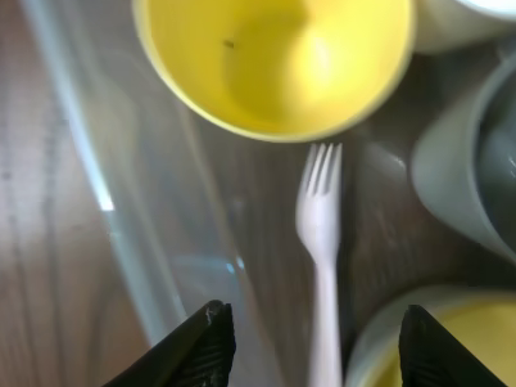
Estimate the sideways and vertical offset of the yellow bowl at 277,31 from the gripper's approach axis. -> 1.7 cm to the left and 5.5 cm up
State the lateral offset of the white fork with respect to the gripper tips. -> 0.3 cm to the right
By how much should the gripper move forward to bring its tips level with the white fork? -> roughly 11.8 cm
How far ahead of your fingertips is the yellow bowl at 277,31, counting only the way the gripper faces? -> roughly 13.9 cm
